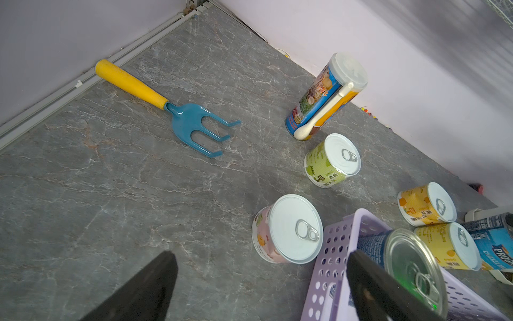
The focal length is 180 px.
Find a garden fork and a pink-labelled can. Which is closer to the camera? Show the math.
Garden fork: at (166, 106), depth: about 27.9 cm
Pink-labelled can: at (288, 227), depth: about 21.9 cm
Compare the depths: 21.9 < 27.9
Closer to the camera: pink-labelled can
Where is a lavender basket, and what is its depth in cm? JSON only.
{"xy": [333, 250], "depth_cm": 25.6}
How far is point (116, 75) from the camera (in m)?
0.259
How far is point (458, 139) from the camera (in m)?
0.508
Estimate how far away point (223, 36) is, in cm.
41.7
